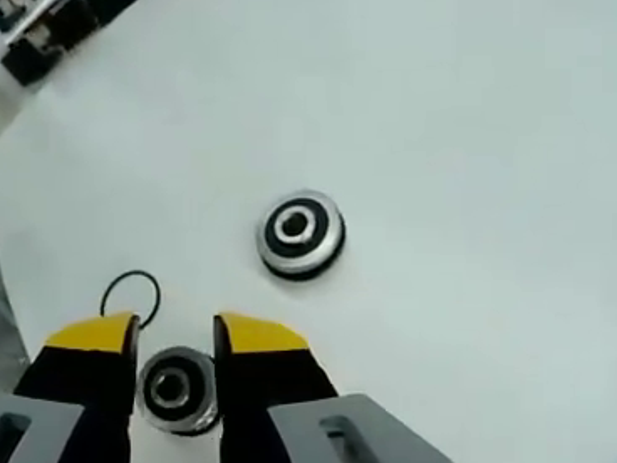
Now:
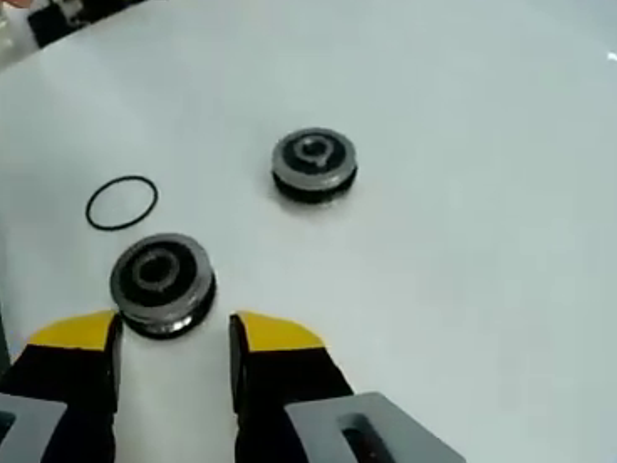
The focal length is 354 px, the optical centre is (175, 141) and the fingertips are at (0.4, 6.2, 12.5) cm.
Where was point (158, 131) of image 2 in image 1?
[144, 211]
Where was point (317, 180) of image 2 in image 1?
[307, 258]
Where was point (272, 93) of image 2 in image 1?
[243, 133]
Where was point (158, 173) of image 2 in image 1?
[156, 266]
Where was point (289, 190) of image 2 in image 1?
[282, 274]
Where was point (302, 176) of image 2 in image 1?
[292, 260]
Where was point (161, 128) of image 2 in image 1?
[148, 205]
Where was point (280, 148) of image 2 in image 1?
[263, 231]
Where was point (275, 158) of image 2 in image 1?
[261, 243]
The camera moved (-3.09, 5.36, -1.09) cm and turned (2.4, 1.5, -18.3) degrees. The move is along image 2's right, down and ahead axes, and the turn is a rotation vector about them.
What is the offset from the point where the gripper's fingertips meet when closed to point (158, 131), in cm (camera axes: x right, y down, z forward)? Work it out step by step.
Match in image 1: (144, 211)
Lens distortion: small
Corrected for the turn = (144, 211) rotated by (-2.4, -1.5, 18.3) degrees = (111, 212)
Disparity in y = 212 - 131 = 81 px
Pixels from centre = 212 - 141 = 71 px
Depth = (focal length · move down - pixels from centre · move ahead) / disparity = (354 · 5.36 - 71 · (-1.09)) / 81 = (1897.44 - (-77.39)) / 81 = 1974.83 / 81 = 24.4 cm
Right of the camera = (x - centre x) · depth / focal length = (158 - 175) · 24.4 / 354 = -1.2 cm
Down from the camera = (y - centre y) · depth / focal length = (131 - 141) · 24.4 / 354 = -0.7 cm
Offset = (right, down, depth) - fingertips = (-1.2, -0.7, 24.4) - (0.4, 6.2, 12.5) = (-1.6, -6.9, 11.9) cm
If I closed now, would that point be between the fingertips? no
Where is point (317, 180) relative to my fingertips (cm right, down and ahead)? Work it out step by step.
Match in image 1: (307, 258)
Lens distortion: too large to triangulate
Estimated depth ≈ 14.7 cm
Right of the camera ≈ 6.3 cm
Down from the camera ≈ 1.7 cm
Offset = (right, down, depth) - fingertips = (6.3, 1.7, 14.7) - (0.4, 6.2, 12.5) = (5.9, -4.5, 2.2) cm
If I closed now, would that point be between the fingertips? no
